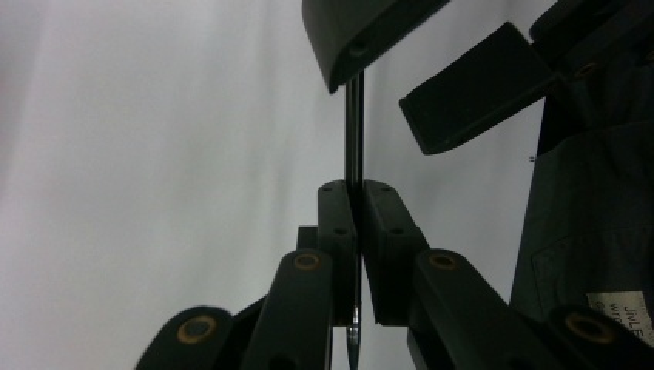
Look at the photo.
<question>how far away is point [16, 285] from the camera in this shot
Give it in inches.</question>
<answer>Estimated at 6 in.</answer>
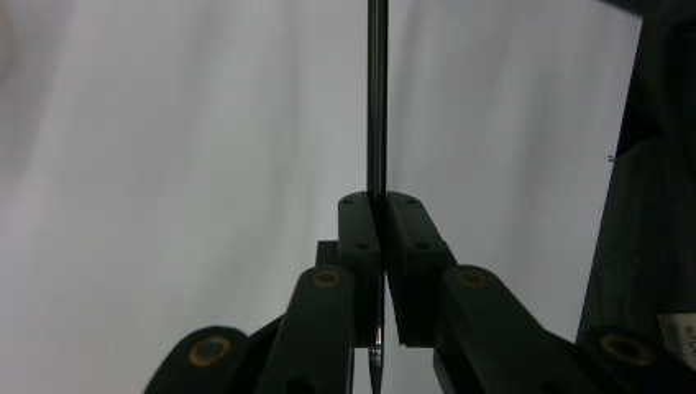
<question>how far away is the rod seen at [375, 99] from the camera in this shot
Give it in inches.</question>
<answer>Estimated at 3 in.</answer>
